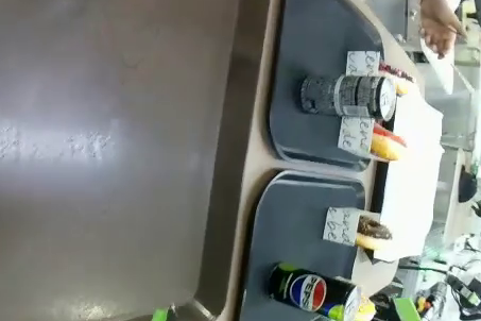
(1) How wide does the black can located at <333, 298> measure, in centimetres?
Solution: Approximately 4.9 centimetres.
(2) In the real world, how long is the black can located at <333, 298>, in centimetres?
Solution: That's around 11.9 centimetres.
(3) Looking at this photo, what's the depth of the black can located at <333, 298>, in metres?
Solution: Close to 0.453 metres.
